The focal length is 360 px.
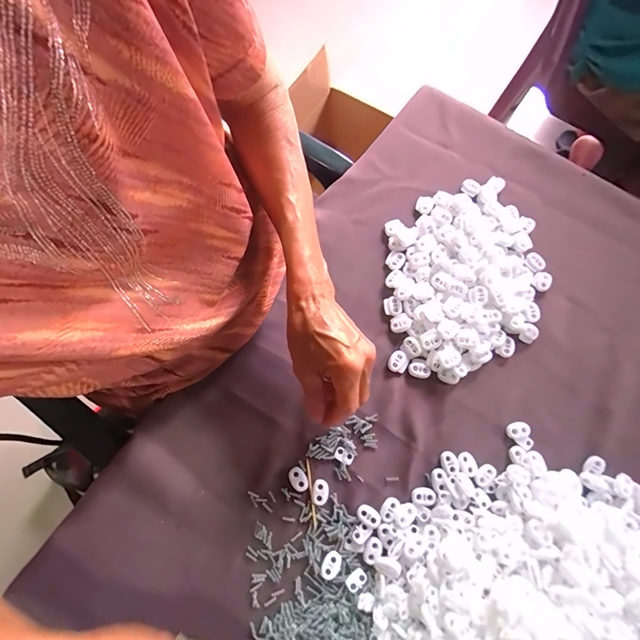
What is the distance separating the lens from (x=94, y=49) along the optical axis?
0.16m

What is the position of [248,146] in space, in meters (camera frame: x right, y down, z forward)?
(-0.065, -0.158, 0.323)

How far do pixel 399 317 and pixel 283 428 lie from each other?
0.17 m

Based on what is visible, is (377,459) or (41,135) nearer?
(41,135)

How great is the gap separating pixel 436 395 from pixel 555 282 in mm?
187

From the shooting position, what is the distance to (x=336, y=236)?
41.0cm

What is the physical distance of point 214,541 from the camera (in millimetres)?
337

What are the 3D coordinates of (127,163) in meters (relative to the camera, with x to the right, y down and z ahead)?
(-0.106, -0.086, 0.196)

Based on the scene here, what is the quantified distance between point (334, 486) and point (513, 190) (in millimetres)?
389

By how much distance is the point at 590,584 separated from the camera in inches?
11.12

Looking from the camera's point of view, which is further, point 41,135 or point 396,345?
point 396,345

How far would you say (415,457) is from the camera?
0.35 m

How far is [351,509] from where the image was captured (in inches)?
13.28

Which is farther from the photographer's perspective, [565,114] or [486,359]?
[565,114]

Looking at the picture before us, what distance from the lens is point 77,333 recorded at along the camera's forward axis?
0.23 metres

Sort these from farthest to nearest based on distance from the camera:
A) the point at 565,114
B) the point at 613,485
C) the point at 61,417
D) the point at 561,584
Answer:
the point at 565,114 > the point at 61,417 > the point at 613,485 > the point at 561,584

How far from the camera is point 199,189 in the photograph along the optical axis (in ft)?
0.82

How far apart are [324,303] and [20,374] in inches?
8.72

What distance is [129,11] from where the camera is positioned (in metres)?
0.15

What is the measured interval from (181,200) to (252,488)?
266mm

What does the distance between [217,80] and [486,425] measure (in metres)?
0.38

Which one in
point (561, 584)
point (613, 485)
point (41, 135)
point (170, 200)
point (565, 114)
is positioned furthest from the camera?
point (565, 114)

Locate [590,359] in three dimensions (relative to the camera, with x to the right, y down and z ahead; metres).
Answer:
(0.281, 0.041, 0.371)
